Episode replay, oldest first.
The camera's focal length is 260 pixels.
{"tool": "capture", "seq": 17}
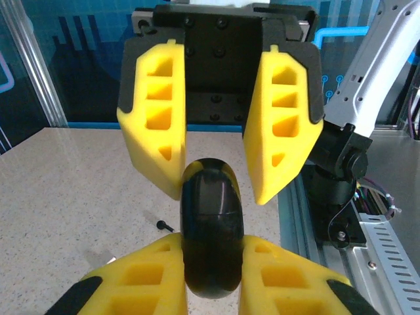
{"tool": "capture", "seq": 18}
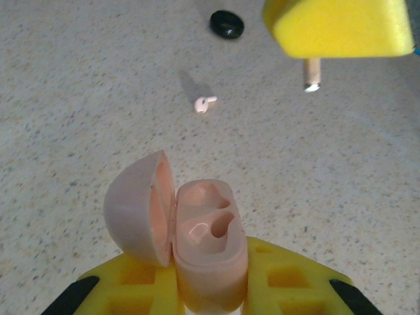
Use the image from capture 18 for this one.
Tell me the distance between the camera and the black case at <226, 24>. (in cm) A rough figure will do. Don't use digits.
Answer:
thirty-four centimetres
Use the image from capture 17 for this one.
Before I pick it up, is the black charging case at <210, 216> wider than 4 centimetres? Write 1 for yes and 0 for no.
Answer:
0
